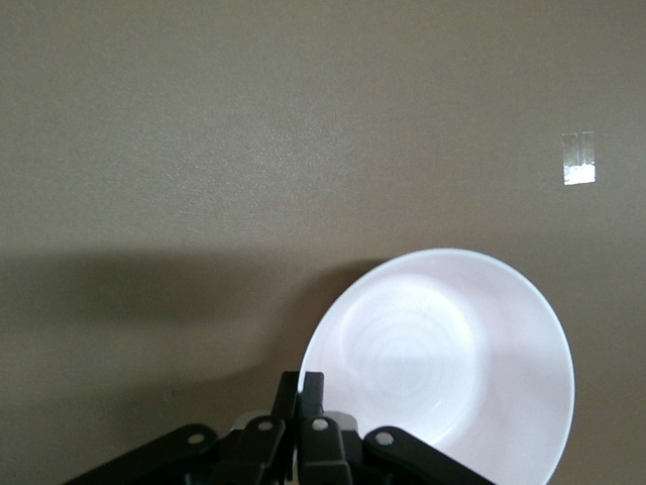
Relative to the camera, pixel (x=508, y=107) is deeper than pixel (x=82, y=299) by 55 mm.
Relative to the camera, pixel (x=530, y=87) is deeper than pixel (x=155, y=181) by 53 mm.
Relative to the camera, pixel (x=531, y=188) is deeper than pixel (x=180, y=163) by 55 mm.
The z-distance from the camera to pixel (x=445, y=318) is 194 mm.
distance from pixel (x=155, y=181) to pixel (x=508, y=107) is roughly 185 mm
